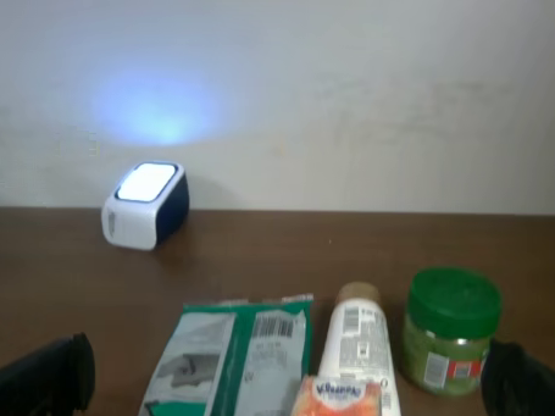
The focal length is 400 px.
**Question:** Which direction, left or right from the camera's perspective, does the orange packet at <336, 412> travel if someone pushes it directly toward the jar?
**Answer:** right

**Question:** Scanning the image right to left, which of the orange packet at <336, 412> or the jar would the arm reach last?
**Answer:** the orange packet

**Question:** Suppose we store range-from-camera for the orange packet at <336, 412> and the barcode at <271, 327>. Which gets the maximum of the two ranges, the barcode or the orange packet at <336, 412>?
**Answer:** the barcode

**Question:** Assuming identical actual sizes, which would cover fewer pixels: the orange packet at <336, 412> or the barcode?
**Answer:** the barcode

**Question:** In this photo, which edge of the barcode faces toward the tube: right or left?
**Answer:** right

**Question:** Would the left-right distance between the tube and the barcode start shrinking if the tube rolled toward the left of the picture?
**Answer:** yes

